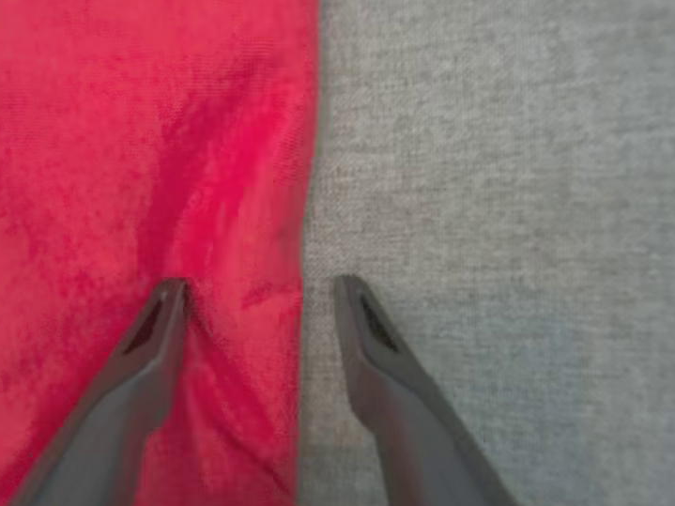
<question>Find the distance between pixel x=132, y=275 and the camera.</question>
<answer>approx. 9.3 cm</answer>
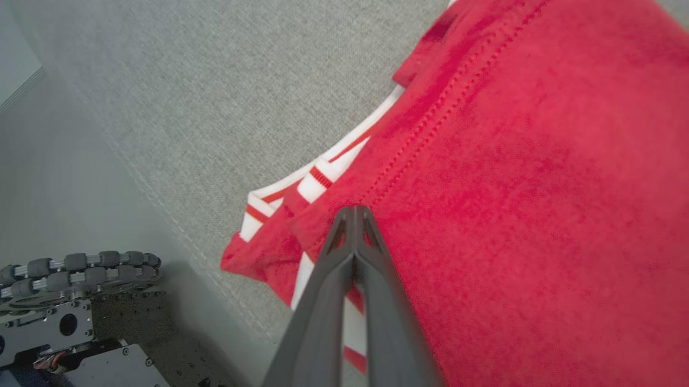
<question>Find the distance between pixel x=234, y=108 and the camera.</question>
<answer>approx. 13.1 cm</answer>
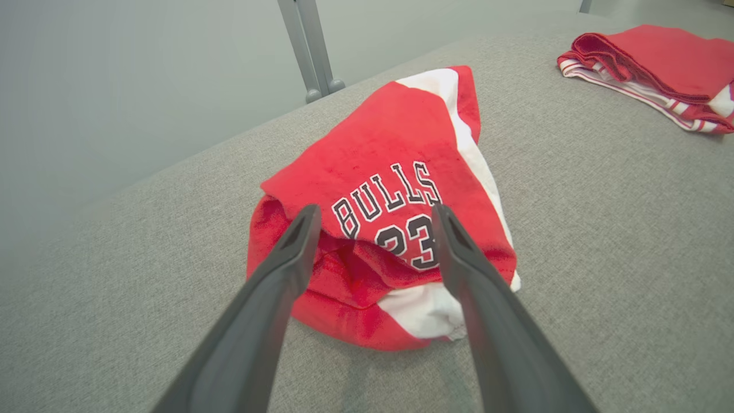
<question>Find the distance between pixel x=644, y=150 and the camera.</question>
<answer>approx. 24.4 cm</answer>
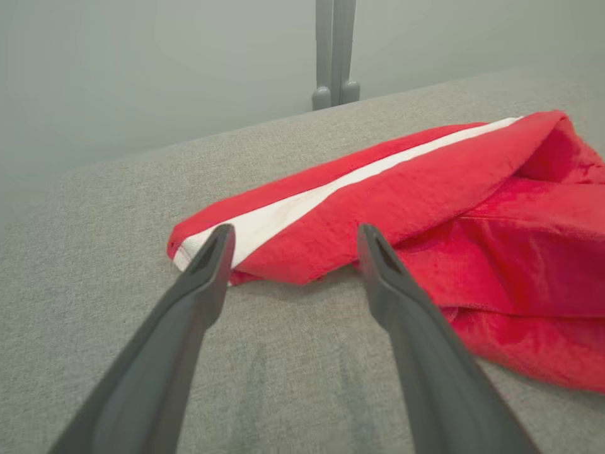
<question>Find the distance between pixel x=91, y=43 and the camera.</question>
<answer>approx. 43.9 cm</answer>
